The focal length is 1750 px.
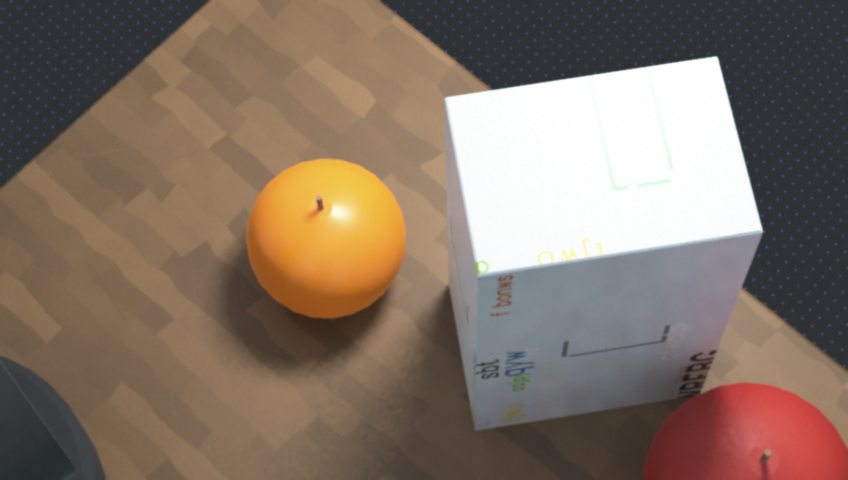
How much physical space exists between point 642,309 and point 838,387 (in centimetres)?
14.5

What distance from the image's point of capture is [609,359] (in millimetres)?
658

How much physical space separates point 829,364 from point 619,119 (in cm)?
19.6

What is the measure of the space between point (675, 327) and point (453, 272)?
9.9 centimetres

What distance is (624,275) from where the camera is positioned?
0.581 meters

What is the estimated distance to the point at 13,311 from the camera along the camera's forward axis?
73.9 centimetres

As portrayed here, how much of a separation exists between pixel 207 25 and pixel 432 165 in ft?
0.410

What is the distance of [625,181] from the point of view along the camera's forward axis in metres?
0.573

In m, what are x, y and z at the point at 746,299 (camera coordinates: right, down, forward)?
(0.136, 0.025, 0.734)

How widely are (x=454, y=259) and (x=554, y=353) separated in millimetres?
59

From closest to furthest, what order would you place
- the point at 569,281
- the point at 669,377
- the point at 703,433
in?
the point at 569,281
the point at 703,433
the point at 669,377

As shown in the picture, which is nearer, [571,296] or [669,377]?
[571,296]

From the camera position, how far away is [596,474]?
0.705m

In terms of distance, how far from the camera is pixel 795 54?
146.4cm

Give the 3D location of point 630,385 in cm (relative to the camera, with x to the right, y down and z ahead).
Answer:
(8.2, 5.8, 69.1)

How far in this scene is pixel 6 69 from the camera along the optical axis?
147.3cm

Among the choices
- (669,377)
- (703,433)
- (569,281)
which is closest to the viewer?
(569,281)

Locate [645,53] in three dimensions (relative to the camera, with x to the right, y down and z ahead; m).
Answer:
(0.186, -0.157, 1.467)

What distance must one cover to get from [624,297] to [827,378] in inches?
6.25

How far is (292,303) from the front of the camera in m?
0.702

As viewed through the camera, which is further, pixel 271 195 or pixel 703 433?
pixel 271 195

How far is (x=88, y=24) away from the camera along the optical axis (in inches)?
58.64

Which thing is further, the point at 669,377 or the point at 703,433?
the point at 669,377
